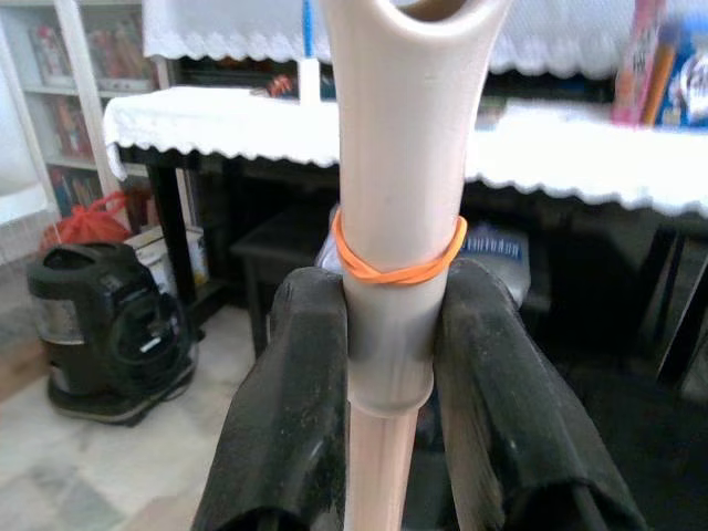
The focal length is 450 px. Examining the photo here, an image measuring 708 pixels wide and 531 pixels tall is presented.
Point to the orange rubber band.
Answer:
[395,274]

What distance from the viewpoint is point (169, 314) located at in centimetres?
113.7

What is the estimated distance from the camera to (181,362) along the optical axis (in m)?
1.19

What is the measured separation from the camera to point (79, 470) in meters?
1.01

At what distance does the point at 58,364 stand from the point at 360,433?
1224 mm

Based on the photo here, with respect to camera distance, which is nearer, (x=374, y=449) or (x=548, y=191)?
(x=374, y=449)

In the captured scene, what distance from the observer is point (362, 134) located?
0.07m

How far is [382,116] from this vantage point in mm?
63

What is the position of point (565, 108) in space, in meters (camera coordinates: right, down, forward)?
(0.456, -0.341, 0.967)

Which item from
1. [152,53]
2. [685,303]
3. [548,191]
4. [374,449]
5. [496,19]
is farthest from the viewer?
[152,53]

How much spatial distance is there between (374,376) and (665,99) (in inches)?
37.94

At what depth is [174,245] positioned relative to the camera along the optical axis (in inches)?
51.10

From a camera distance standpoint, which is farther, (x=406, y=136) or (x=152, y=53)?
(x=152, y=53)

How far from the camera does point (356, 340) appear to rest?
9.2 cm

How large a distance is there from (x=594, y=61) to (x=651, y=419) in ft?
2.55

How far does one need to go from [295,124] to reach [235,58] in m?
0.47

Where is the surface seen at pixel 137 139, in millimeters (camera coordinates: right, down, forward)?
(-535, -308, 1093)

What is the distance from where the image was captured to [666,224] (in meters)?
0.80
